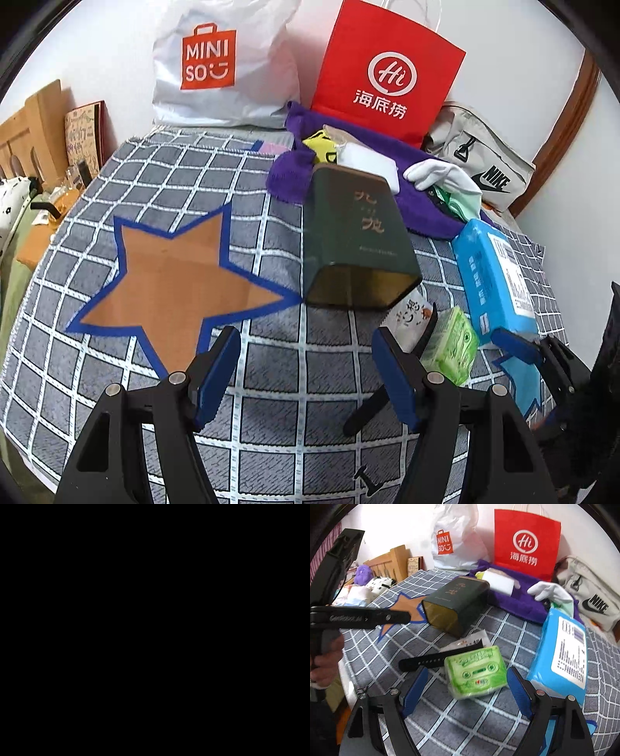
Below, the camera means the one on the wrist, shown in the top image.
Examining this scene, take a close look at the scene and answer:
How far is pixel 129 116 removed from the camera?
392 millimetres

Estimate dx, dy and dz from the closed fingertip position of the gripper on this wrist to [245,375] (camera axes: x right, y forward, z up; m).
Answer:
(-0.041, 0.016, -0.038)

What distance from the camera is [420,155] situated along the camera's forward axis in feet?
1.26

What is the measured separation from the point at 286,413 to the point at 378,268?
11.5 centimetres

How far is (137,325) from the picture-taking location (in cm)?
14.3

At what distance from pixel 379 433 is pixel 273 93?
1.383 feet

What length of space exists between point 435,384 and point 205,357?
0.288ft

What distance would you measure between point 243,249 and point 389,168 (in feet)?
0.68

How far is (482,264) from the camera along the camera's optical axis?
0.725 ft

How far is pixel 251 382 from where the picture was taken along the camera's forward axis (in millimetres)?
146

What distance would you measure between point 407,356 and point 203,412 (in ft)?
0.26

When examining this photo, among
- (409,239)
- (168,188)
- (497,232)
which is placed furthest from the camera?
(497,232)

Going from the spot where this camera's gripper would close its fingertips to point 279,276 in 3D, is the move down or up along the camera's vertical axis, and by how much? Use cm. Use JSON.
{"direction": "up", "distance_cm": 2.9}

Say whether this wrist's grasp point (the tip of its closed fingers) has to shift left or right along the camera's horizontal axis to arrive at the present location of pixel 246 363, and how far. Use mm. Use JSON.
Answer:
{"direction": "left", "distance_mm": 41}

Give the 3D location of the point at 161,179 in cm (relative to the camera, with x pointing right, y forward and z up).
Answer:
(-17.2, 23.1, 10.7)

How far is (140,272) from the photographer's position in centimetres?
16.5

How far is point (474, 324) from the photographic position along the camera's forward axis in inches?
8.66

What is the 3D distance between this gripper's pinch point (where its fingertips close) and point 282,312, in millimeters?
54

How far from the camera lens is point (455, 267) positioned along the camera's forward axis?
0.27 metres

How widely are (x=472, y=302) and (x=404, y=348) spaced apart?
0.407 ft

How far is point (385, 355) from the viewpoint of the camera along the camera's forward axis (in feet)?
0.31

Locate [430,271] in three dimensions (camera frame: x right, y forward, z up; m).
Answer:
(0.143, 0.251, -0.003)

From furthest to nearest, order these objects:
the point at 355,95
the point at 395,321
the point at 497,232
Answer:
the point at 355,95 → the point at 497,232 → the point at 395,321

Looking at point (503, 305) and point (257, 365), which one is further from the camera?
point (503, 305)

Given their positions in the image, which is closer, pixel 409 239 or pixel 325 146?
pixel 409 239

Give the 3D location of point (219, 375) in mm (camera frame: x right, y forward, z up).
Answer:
(-34, 84, -42)

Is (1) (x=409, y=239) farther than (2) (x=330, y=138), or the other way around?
(2) (x=330, y=138)
